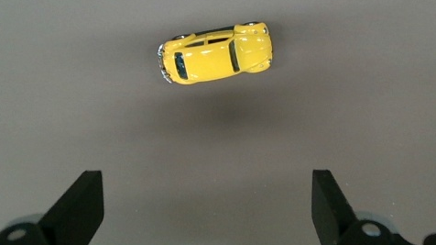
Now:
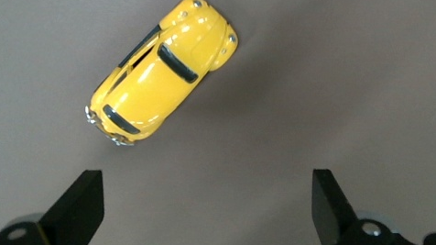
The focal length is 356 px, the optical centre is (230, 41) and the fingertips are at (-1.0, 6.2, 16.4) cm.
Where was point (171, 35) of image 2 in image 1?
[239, 38]
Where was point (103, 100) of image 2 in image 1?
[177, 48]
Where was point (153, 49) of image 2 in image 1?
[227, 40]
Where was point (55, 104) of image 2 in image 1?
[142, 31]
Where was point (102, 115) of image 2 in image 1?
[170, 55]
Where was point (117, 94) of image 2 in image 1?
[187, 50]
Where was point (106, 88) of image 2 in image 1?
[183, 42]
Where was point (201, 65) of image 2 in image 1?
[245, 65]
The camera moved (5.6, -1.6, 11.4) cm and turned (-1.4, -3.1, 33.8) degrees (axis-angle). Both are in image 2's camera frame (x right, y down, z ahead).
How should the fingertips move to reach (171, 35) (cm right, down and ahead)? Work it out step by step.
In image 1: (239, 38)
Lens distortion: small
Without the rotation = (239, 38) rotated by (1.4, 3.1, -33.8) degrees = (252, 20)
Shift in x = 252 - 171 = 81 px
Pixels from centre = 252 - 230 = 22 px
Depth = (focal length * move right - pixels from centre * move ahead) / shift = (356 * 5.6 - 22 * 11.4) / 81 = (1993.6 - 250.8) / 81 = 1742.8 / 81 = 21.5 cm
Right of the camera = (x - centre x) * depth / focal length = (171 - 230) * 21.5 / 356 = -3.6 cm
Down from the camera = (y - centre y) * depth / focal length = (35 - 41) * 21.5 / 356 = -0.4 cm
From the fingertips = (right, down, depth) - fingertips = (-3.6, -0.4, 21.5) - (-1.0, 6.2, 16.4) = (-2.6, -6.6, 5.1) cm
Between the fingers? no
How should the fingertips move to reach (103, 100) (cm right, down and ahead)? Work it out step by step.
In image 1: (177, 48)
Lens distortion: small
Without the rotation = (177, 48) rotated by (1.4, 3.1, -33.8) degrees = (206, 62)
Shift in x = 206 - 103 = 103 px
Pixels from centre = 206 - 230 = -24 px
Depth = (focal length * move right - pixels from centre * move ahead) / shift = (356 * 5.6 - (-24) * 11.4) / 103 = (1993.6 - (-273.6)) / 103 = 2267.2 / 103 = 22.0 cm
Right of the camera = (x - centre x) * depth / focal length = (103 - 230) * 22.0 / 356 = -7.8 cm
Down from the camera = (y - centre y) * depth / focal length = (100 - 41) * 22.0 / 356 = 3.6 cm
From the fingertips = (right, down, depth) - fingertips = (-7.8, 3.6, 22.0) - (-1.0, 6.2, 16.4) = (-6.8, -2.6, 5.6) cm
Between the fingers? no
